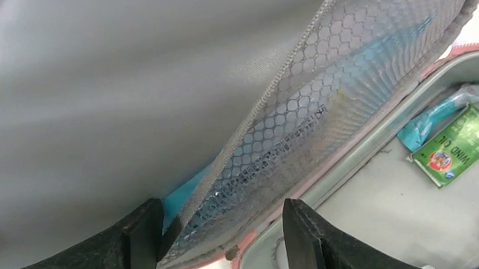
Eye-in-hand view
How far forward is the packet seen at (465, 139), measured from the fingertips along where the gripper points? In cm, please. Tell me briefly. Roughly 9.0 centimetres ahead of the tips.
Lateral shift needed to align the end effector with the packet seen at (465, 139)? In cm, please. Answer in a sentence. That's 17.4 centimetres right.
